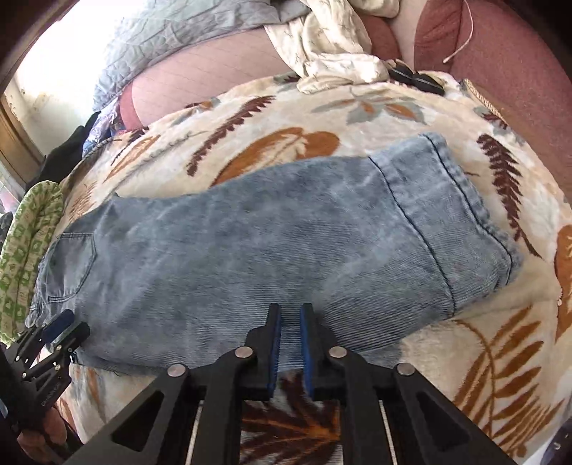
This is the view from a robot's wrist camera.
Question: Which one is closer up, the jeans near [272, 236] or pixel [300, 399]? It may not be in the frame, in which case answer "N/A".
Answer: pixel [300, 399]

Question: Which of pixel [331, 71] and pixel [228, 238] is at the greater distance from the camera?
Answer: pixel [331, 71]

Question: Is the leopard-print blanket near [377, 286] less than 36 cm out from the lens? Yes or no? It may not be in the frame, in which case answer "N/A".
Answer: N/A

